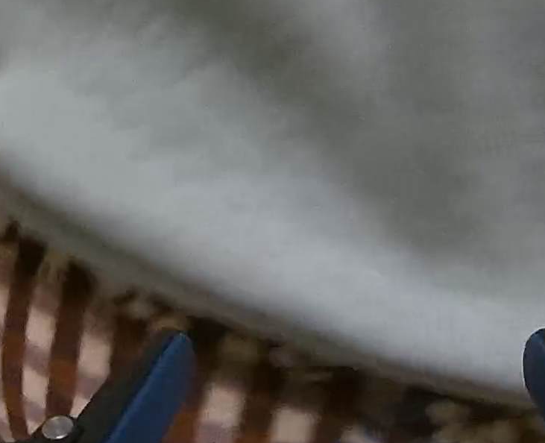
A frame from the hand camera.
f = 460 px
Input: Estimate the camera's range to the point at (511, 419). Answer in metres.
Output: From the viewpoint of this photo, the point at (511, 419) is 0.189 m away.
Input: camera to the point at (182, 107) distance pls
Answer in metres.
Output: Relative to the camera, the point at (182, 107) sits at a depth of 0.169 m.
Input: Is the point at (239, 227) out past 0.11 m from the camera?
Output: yep
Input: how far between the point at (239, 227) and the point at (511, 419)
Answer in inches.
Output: The Euclidean distance from the point at (239, 227) to the point at (511, 419) measures 6.3 in.
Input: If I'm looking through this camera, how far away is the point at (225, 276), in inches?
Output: The point at (225, 276) is at a depth of 6.5 in.
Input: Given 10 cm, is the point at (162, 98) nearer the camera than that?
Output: nope
